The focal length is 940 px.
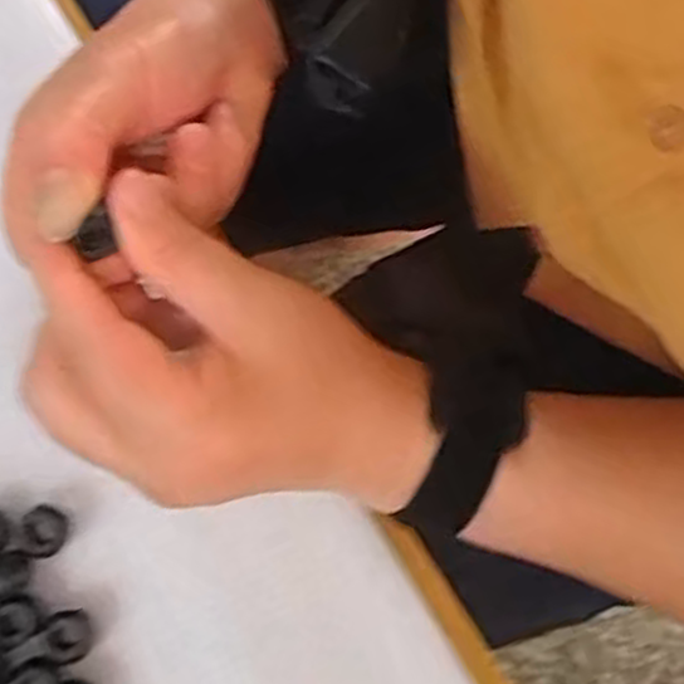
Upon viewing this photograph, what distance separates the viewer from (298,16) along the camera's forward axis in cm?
34.7

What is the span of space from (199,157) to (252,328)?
0.065m

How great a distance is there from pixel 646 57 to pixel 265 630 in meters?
0.234

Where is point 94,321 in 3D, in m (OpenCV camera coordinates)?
(-0.074, -0.007, 0.281)

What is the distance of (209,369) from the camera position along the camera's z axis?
0.281 metres

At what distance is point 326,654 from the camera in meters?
0.353

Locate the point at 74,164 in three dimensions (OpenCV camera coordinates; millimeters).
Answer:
(-80, -53, 274)

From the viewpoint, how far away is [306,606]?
1.168ft

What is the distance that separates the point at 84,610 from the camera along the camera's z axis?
347mm

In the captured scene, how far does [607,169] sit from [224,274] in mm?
122

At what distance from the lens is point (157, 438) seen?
10.91 inches

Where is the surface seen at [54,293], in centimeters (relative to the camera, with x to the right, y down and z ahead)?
(-8.7, -1.5, 28.2)

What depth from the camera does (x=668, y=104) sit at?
0.264 meters

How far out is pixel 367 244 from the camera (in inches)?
21.05

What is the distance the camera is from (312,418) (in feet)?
0.972

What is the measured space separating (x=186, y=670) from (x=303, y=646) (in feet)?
0.137
